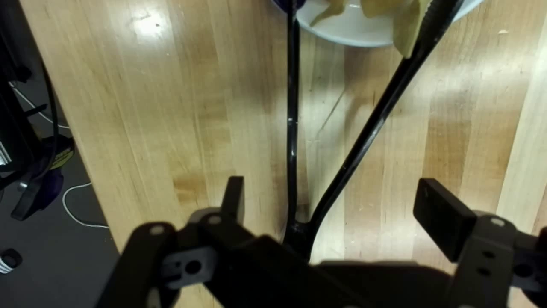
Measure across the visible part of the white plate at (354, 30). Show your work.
Actual size ≈ 4.6 cm
Opposite edges: (300, 23), (392, 23)
Size in pixels = 392 - 300 = 92 px
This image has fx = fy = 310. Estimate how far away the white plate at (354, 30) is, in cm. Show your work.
Depth = focal length * actual size / size in pixels = 310 * 4.6 / 92 = 15.5 cm
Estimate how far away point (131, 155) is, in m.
0.237
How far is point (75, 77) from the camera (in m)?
0.214
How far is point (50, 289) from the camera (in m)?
1.876
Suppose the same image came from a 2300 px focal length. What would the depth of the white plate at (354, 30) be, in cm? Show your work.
Depth = focal length * actual size / size in pixels = 2300 * 4.6 / 92 = 115.0 cm
